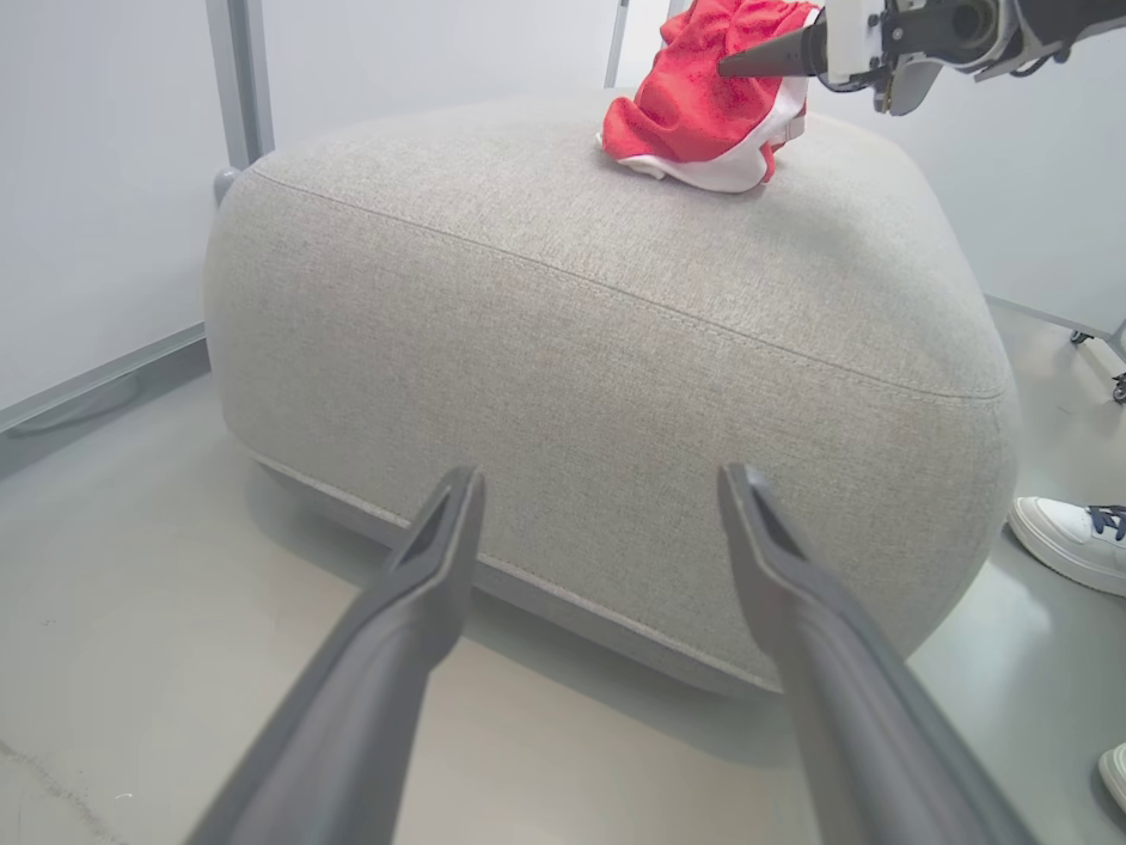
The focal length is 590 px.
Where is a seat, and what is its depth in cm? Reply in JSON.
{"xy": [611, 331], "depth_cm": 30.7}
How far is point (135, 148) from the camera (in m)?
0.531
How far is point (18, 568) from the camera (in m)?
0.453
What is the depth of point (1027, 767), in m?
0.470
